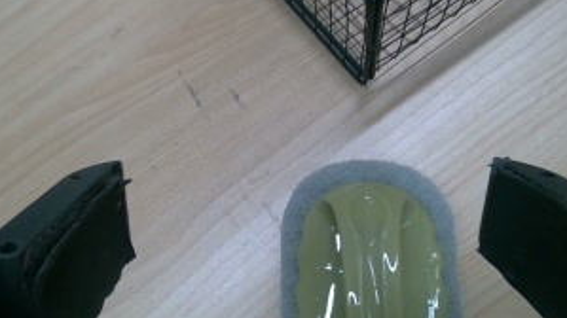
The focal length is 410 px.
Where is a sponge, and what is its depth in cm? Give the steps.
Position in the image: (310, 212)
Edges: (281, 270), (456, 270)
Size in the image = 456 - 281 = 175 px
Actual size ≈ 8.3 cm
Depth = focal length × actual size / size in the image = 410 × 8.3 / 175 = 19.4 cm
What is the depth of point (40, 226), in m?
0.066
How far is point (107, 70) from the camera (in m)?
0.269
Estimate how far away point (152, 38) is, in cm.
26.9
